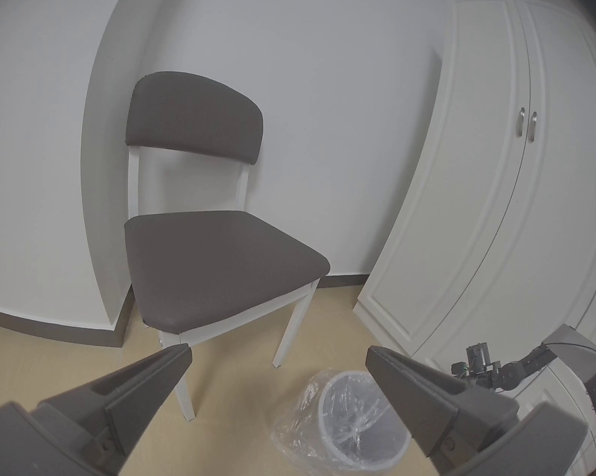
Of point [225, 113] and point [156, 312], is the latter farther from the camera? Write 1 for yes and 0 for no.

0

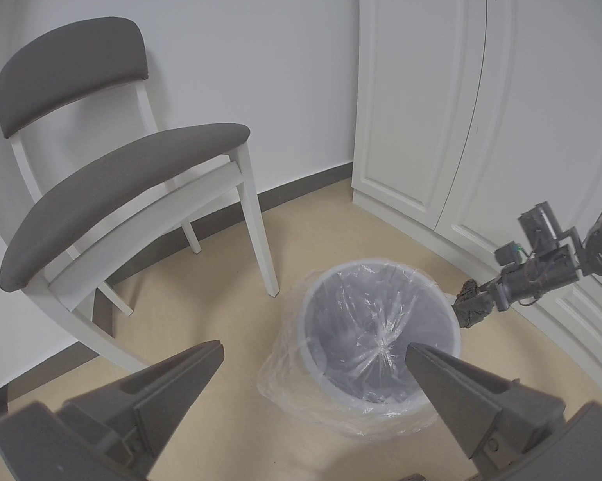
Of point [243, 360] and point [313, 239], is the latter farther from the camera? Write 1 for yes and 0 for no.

1

